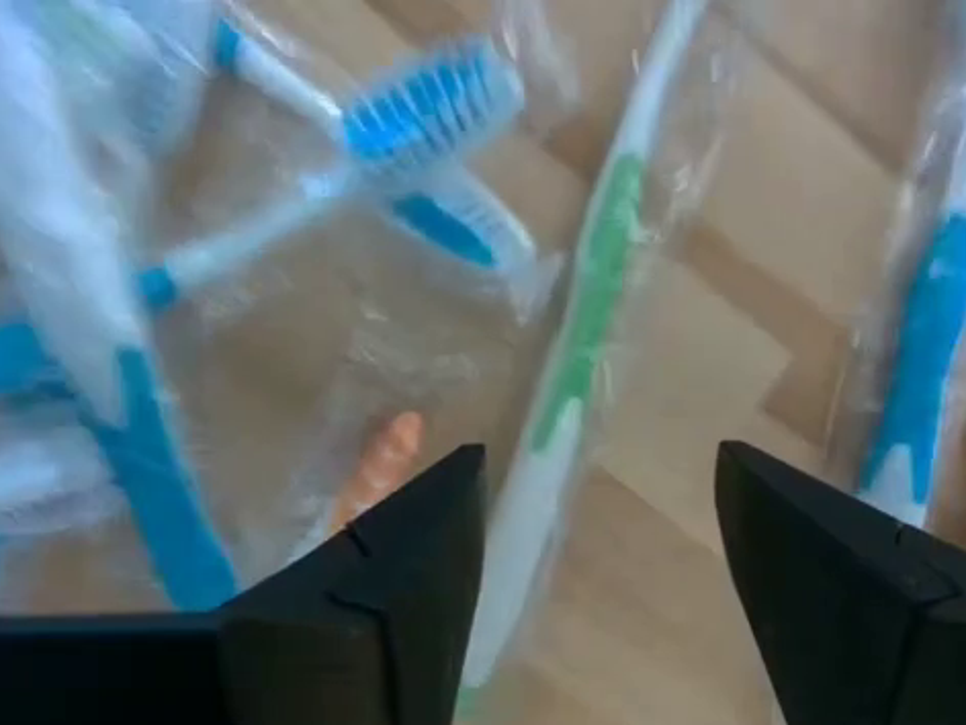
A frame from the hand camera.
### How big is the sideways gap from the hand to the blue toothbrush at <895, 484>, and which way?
6.1 cm right

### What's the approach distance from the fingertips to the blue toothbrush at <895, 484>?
2.5 cm

